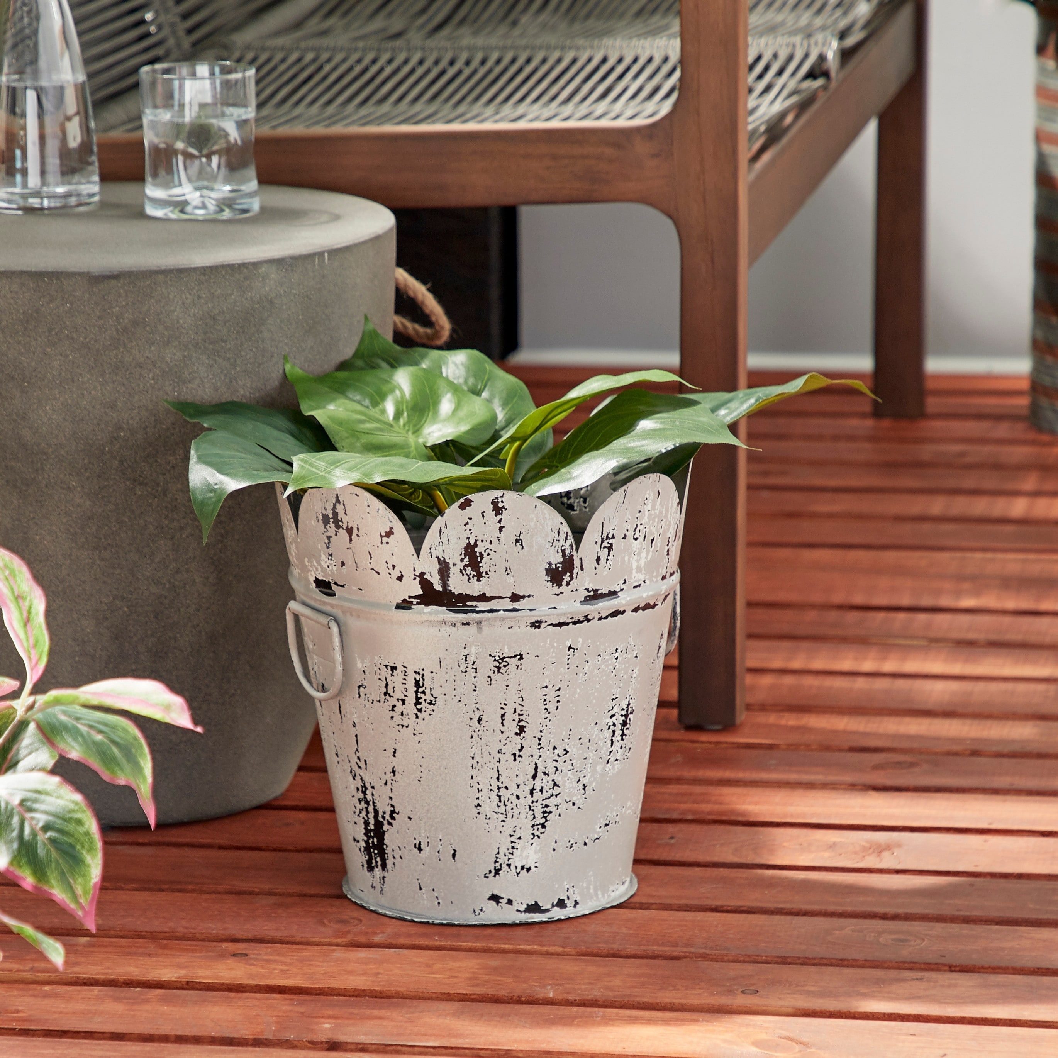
Q1. Which is nearer to the camera, would you say: the wooden chair leg at pixel column 713, row 504 or the distressed metal bucket? Tell me briefly.
A1. Going with the distressed metal bucket.

Q2. Which is nearer to the camera, would you say: the surface at column 983, row 573 or the large green leaf at pixel column 624, row 438? Reply in plain English.
A2. Going with the large green leaf at pixel column 624, row 438.

Q3. Which is nearer to the camera, would you say: the surface at column 981, row 740 or the bucket base? Tell me briefly.
A3. Going with the bucket base.

